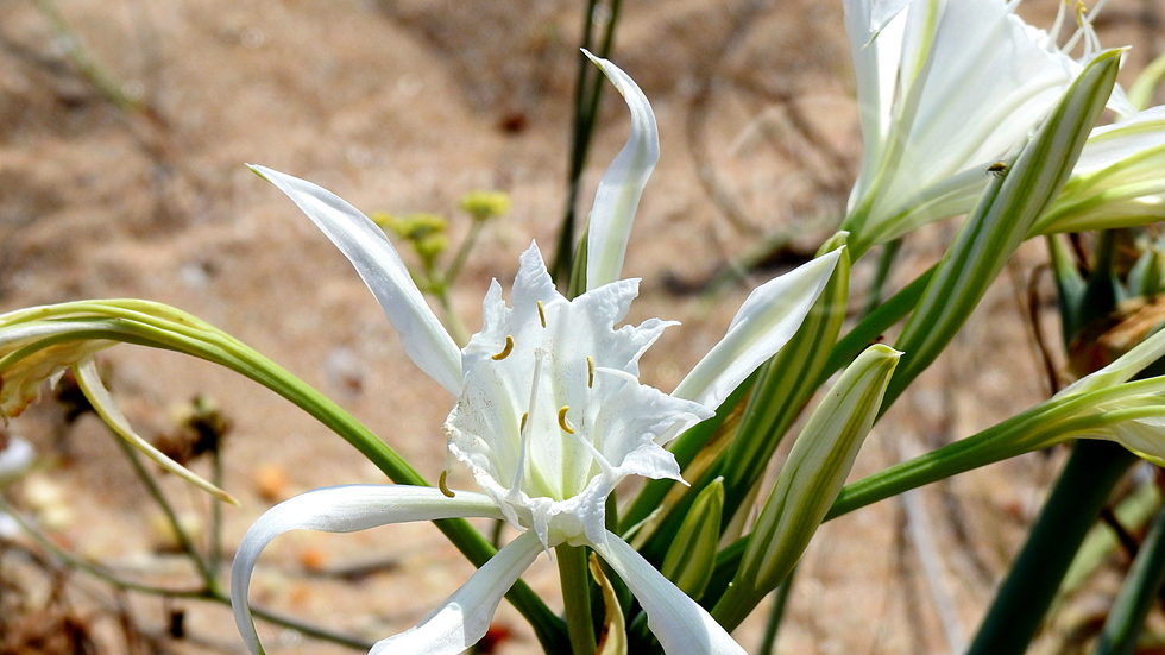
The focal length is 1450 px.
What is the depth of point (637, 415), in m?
0.266
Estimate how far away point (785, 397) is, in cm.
28.6
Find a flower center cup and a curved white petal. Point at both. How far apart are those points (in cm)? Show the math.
Flower center cup: pixel (561, 403), depth ≈ 27.8 cm
Curved white petal: pixel (621, 183), depth ≈ 28.6 cm
Difference in the image plane ≈ 4.5 cm
Depth difference = 28.6 - 27.8 = 0.8 cm
Total distance = √(difference in the image plane² + depth difference²) = √(4.5² + 0.8²) = 4.6 cm
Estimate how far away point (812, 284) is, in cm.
26.5
